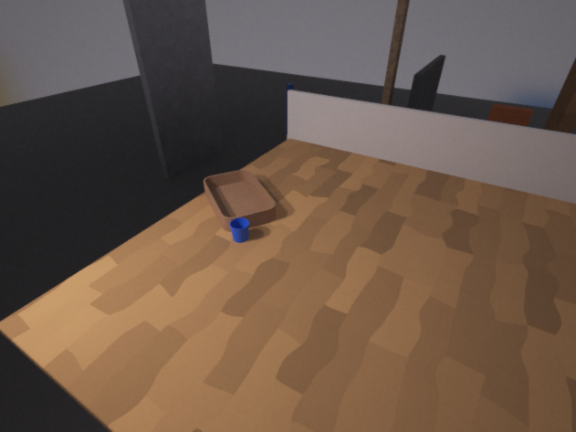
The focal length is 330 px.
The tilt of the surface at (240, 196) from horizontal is 0 degrees.
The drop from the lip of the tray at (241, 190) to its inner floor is 4 cm.
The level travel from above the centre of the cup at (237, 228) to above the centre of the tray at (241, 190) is 16 cm.
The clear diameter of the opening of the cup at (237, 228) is 4 cm.
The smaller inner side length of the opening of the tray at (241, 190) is 14 cm.
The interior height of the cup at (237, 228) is 4 cm.
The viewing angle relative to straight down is 55 degrees.
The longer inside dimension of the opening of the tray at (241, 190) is 24 cm.
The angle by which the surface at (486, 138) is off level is 90 degrees.
